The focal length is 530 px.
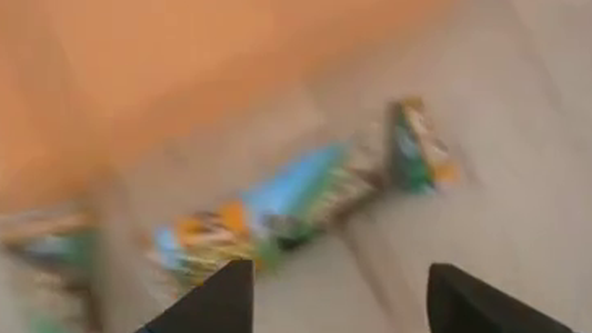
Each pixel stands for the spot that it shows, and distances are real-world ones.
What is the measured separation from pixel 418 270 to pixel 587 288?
70 mm

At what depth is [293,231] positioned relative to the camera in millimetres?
209

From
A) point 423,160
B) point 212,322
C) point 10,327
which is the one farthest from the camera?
point 10,327

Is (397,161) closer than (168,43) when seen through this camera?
Yes

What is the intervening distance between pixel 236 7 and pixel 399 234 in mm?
125

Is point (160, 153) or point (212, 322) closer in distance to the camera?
point (212, 322)

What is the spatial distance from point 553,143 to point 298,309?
0.427 feet

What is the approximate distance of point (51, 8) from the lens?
0.25m

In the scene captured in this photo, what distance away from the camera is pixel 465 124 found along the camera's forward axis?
0.751 ft

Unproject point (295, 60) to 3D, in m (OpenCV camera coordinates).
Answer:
(0.000, -0.047, 0.238)

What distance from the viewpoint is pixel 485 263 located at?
22.3cm

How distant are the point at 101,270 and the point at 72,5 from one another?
0.12 meters

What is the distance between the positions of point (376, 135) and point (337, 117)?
1.9 cm

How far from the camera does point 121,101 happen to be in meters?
0.24

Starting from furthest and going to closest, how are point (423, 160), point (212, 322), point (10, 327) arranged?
point (10, 327) > point (423, 160) > point (212, 322)

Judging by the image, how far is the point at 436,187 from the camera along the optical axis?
0.22m

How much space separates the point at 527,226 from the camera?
0.732 feet

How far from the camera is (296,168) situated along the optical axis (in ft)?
0.71

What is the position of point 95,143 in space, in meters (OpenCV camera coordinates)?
(-0.092, -0.010, 0.243)

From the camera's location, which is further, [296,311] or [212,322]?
[296,311]

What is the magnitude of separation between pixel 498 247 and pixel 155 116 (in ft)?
0.53

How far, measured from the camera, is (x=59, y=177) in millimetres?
243

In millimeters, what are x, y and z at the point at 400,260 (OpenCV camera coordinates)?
(45, 41, 226)
